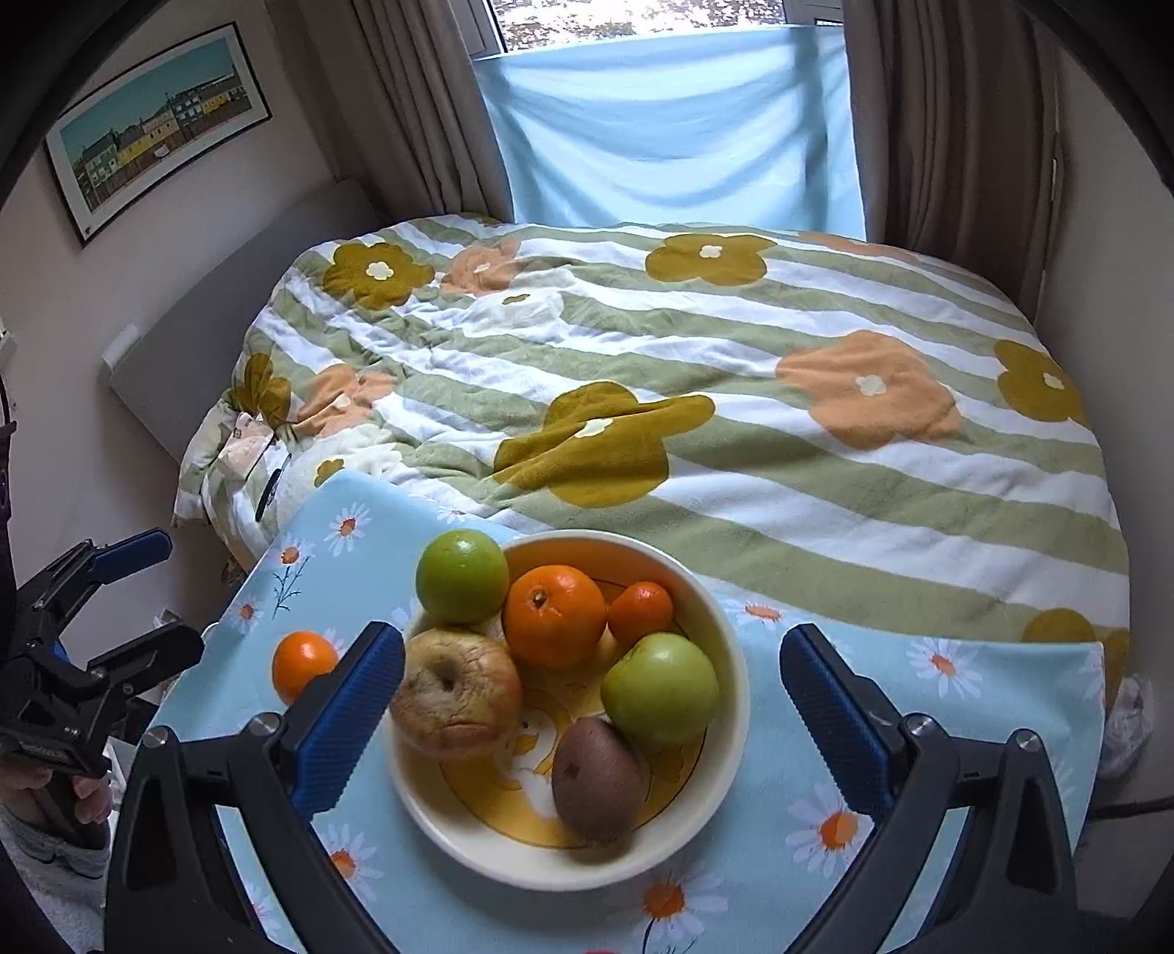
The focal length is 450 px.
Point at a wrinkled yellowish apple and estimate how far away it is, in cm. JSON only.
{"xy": [456, 694], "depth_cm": 19.4}
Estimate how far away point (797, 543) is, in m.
0.460
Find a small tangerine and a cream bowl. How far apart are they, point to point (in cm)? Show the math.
Small tangerine: pixel (640, 613), depth ≈ 22.6 cm
Cream bowl: pixel (723, 661), depth ≈ 20.5 cm
Gap across the image ≈ 4.5 cm
Depth gap = 22.6 - 20.5 = 2.1 cm
Distance = sqrt(gap across the image^2 + depth gap^2) = sqrt(4.5^2 + 2.1^2) = 5.0 cm
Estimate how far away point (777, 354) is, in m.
0.635
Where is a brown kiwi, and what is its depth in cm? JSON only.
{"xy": [599, 782], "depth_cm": 17.1}
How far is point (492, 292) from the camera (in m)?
0.971
